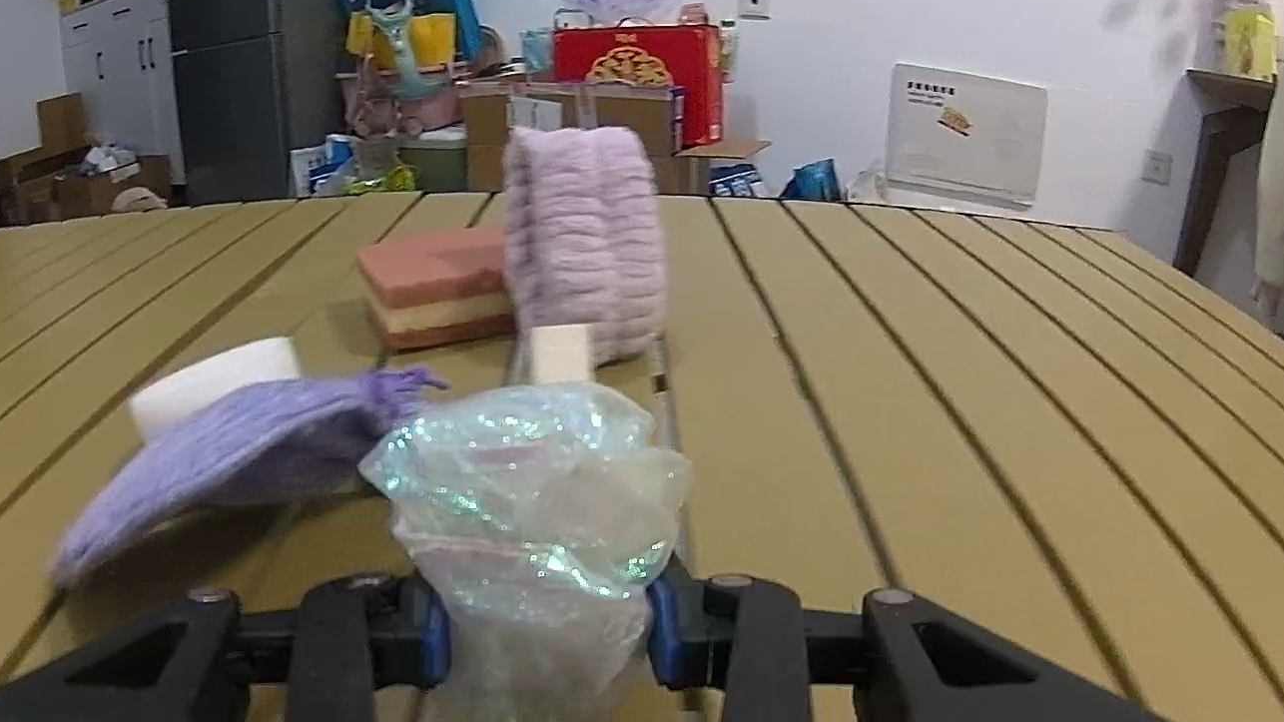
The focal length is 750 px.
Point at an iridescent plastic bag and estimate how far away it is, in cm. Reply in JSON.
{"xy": [534, 500], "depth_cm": 11.0}
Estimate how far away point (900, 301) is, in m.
0.385
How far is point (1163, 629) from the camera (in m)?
0.152
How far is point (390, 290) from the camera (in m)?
0.312
